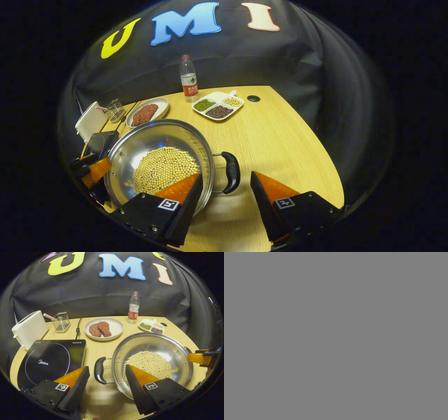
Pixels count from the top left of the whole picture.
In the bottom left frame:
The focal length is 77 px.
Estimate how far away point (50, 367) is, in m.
0.160
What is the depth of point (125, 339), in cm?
22.9
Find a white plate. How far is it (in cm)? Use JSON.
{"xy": [115, 329], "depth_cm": 39.9}
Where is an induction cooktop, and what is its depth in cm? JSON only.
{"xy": [52, 360], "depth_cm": 18.2}
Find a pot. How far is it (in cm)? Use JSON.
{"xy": [163, 347], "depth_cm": 23.1}
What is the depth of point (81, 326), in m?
0.456
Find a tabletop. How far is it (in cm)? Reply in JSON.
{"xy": [100, 352], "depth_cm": 28.8}
